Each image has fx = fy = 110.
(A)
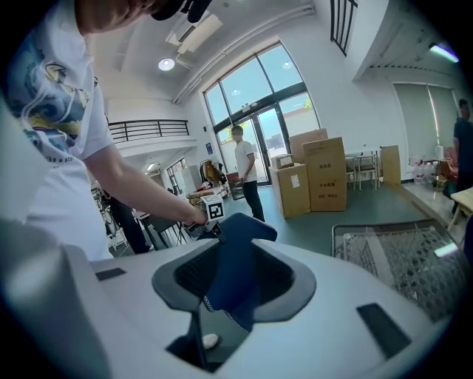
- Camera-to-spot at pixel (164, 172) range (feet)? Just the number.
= 21.2
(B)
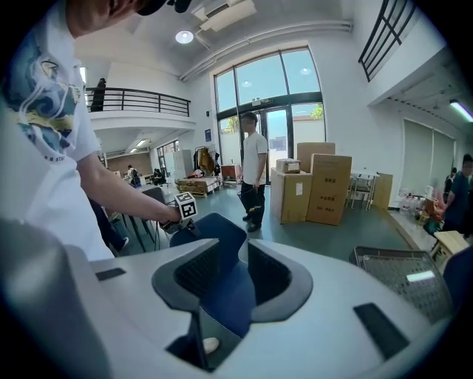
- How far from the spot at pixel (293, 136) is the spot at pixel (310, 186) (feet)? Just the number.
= 7.1
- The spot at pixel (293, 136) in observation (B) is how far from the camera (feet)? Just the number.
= 9.7
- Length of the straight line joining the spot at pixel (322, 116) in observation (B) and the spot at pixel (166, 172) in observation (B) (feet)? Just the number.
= 25.8
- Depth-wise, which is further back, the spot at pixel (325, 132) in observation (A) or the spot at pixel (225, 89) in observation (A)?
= spot at pixel (225, 89) in observation (A)
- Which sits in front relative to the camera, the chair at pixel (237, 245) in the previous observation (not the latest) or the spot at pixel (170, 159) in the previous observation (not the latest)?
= chair at pixel (237, 245) in the previous observation (not the latest)
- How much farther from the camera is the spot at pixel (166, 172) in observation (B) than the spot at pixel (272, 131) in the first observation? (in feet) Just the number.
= 9.8
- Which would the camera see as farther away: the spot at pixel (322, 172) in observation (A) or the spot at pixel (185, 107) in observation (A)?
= spot at pixel (185, 107) in observation (A)
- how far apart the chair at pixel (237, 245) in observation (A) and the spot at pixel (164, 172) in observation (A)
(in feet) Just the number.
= 25.0
